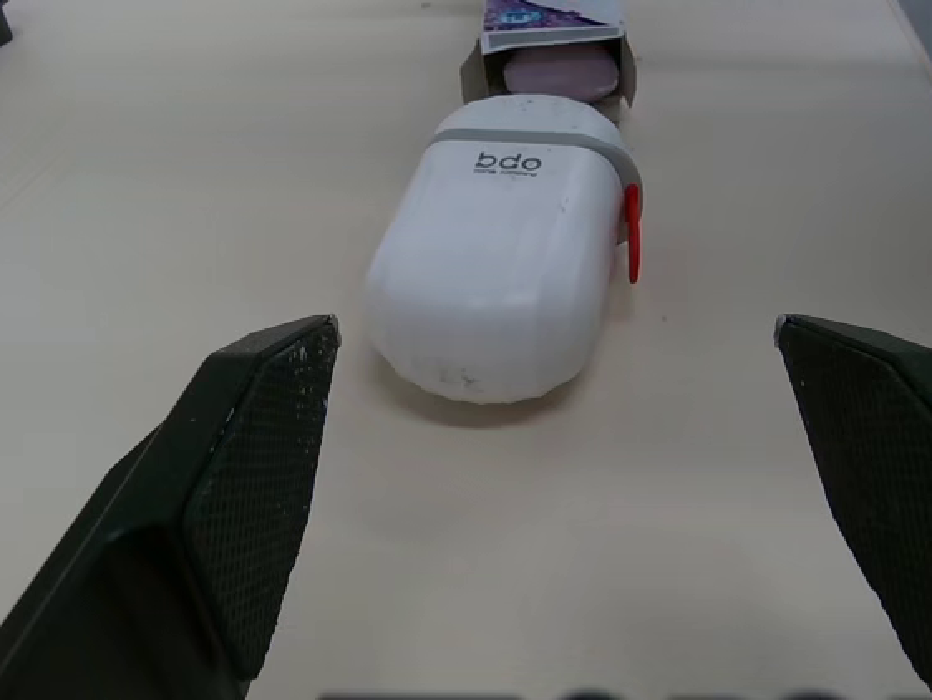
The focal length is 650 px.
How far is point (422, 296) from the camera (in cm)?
15.6
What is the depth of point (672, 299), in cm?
19.3
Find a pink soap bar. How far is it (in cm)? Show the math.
Pixel: (569, 70)
Edges: (504, 72), (617, 72)
Apparent size = 617 − 504 = 113 px
Physical size ≈ 4.6 cm
Distance from the camera = focal length × physical size / apparent size = 650 × 4.6 / 113 = 26.5 cm
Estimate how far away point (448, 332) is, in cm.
15.5
